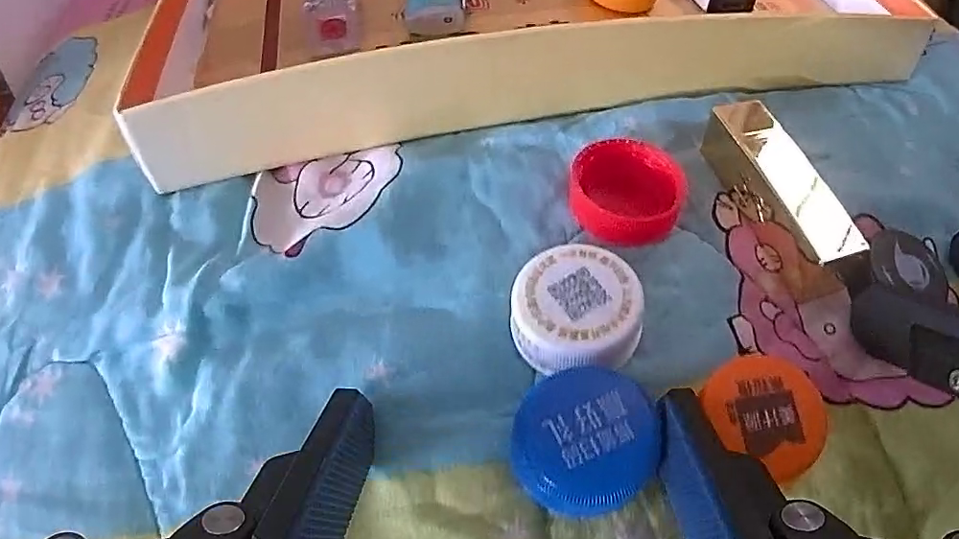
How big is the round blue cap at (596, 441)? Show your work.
Physical span ≈ 2.9 cm
Endpoints: (511, 441), (661, 441)
Apparent span = 661 − 511 = 150 px
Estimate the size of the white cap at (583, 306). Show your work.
Physical span ≈ 2.9 cm
Endpoints: (510, 312), (643, 302)
Apparent span = √((643 − 510)² + (312 − 302)²) = 133 px
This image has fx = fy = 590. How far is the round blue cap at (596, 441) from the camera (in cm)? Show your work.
Depth = focal length × physical span ÷ apparent span = 590 × 2.9 ÷ 150 = 11.4 cm
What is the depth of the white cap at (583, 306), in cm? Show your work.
Depth = focal length × physical span ÷ apparent span = 590 × 2.9 ÷ 133 = 12.9 cm
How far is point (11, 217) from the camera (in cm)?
15.3
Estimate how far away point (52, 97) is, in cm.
19.7
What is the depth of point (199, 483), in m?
0.108
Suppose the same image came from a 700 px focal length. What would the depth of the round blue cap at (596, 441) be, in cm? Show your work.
Depth = focal length × physical span ÷ apparent span = 700 × 2.9 ÷ 150 = 13.5 cm
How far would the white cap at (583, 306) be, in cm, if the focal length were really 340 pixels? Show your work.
Depth = focal length × physical span ÷ apparent span = 340 × 2.9 ÷ 133 = 7.4 cm
